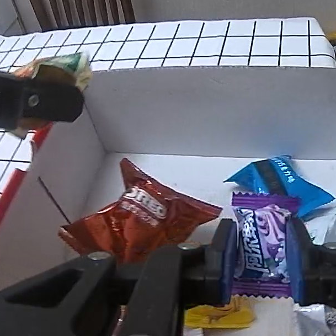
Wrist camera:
Q1. Is the distance from the camera to the spot at (3, 286) smaller than the distance from the camera to the purple candy wrapper located at (263, 244)?
A1. No

Q2. Need depth of the spot at (185, 129) from the camera. [cm]
A2. 37.5 cm

Q3. How far off is the blue packet located at (282, 181) from whoever took this picture (cm)?
A3. 30.6 cm

Q4. How far is it from the blue packet located at (282, 181) over to the purple candy wrapper located at (263, 244) (cm)?
A4. 18.8 cm

Q5. What's the camera's distance to the spot at (151, 77) (cm)?
A5. 34.0 cm

